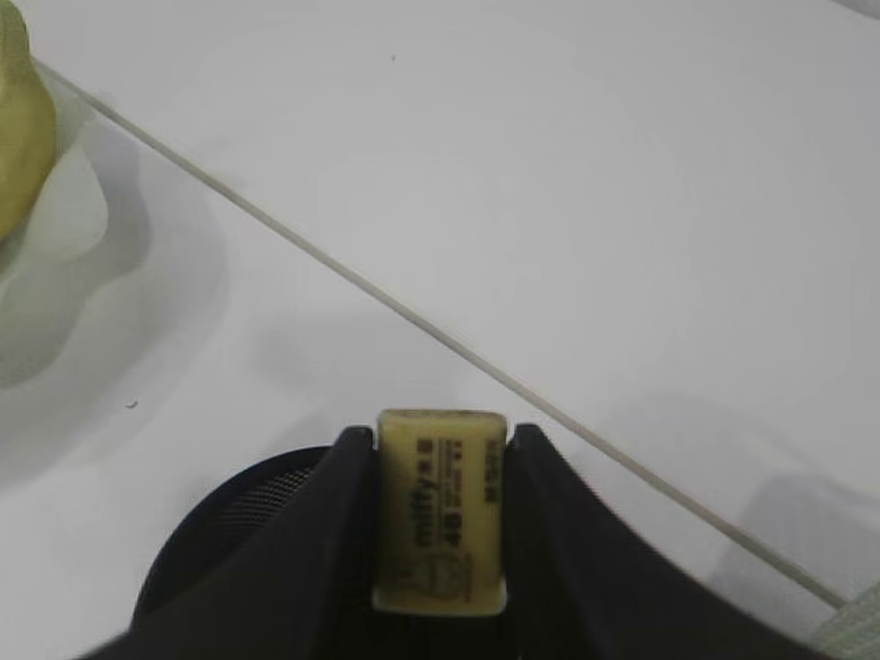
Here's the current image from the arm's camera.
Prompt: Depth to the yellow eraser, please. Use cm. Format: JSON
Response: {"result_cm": 11.0}

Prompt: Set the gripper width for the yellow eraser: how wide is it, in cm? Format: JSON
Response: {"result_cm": 2.0}

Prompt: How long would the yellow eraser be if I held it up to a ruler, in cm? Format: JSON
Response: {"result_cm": 3.3}

